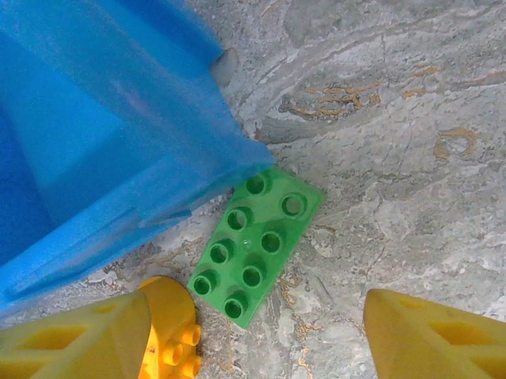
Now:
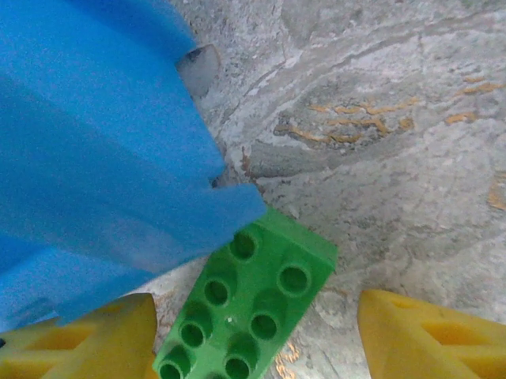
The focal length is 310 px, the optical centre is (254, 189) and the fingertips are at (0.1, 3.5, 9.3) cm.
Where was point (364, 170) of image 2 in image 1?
[345, 134]
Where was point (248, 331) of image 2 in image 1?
[259, 248]
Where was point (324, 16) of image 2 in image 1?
[314, 24]
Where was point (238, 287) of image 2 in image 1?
[252, 217]
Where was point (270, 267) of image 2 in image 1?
[275, 199]
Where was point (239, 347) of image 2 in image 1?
[252, 262]
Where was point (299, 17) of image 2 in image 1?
[296, 26]
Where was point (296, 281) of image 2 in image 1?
[294, 209]
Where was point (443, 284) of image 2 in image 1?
[406, 217]
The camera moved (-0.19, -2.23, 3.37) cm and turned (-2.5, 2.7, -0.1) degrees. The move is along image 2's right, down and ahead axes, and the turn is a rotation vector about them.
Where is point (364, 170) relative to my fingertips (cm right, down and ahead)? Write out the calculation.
In image 1: (345, 134)
Lens distortion: small
With the camera's turn undone = (345, 134) rotated by (2.5, -2.7, 0.1) degrees = (330, 121)
Shift in y = 121 - 170 = -49 px
Pixels from centre = 121 - 189 = -68 px
Depth = (focal length * move down - pixels from centre * move ahead) / shift = (310 * (-2.23) - (-68) * 3.37) / (-49) = (-691.3 - (-229.16)) / (-49) = -462.14 / (-49) = 9.4 cm
Right of the camera = (x - centre x) * depth / focal length = (364 - 254) * 9.4 / 310 = 3.3 cm
Down from the camera = (y - centre y) * depth / focal length = (170 - 189) * 9.4 / 310 = -0.6 cm
Offset = (right, down, depth) - fingertips = (3.3, -0.6, 9.4) - (0.1, 3.5, 9.3) = (3.2, -4.1, 0.1) cm
Would closing now pinch that exact spot? no
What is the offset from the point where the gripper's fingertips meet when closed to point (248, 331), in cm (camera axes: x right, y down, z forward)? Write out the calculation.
In image 1: (259, 248)
Lens distortion: small
With the camera's turn undone = (259, 248) rotated by (2.5, -2.7, 0.1) degrees = (244, 234)
Shift in y = 234 - 331 = -97 px
Pixels from centre = 234 - 189 = 45 px
Depth = (focal length * move down - pixels from centre * move ahead) / shift = (310 * (-2.23) - 45 * 3.37) / (-97) = (-691.3 - 151.65) / (-97) = -842.95 / (-97) = 8.7 cm
Right of the camera = (x - centre x) * depth / focal length = (248 - 254) * 8.7 / 310 = -0.2 cm
Down from the camera = (y - centre y) * depth / focal length = (331 - 189) * 8.7 / 310 = 4.0 cm
Offset = (right, down, depth) - fingertips = (-0.2, 4.0, 8.7) - (0.1, 3.5, 9.3) = (-0.3, 0.5, -0.6) cm
Would closing now pinch that exact spot? yes
